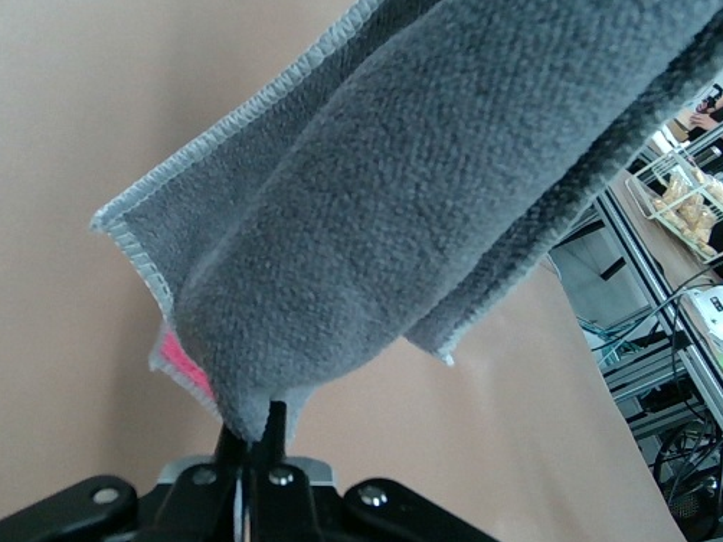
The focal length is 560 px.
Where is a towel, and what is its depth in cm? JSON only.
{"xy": [365, 205], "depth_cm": 12.3}
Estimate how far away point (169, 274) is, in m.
0.17
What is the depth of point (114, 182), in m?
0.46
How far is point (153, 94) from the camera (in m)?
0.56
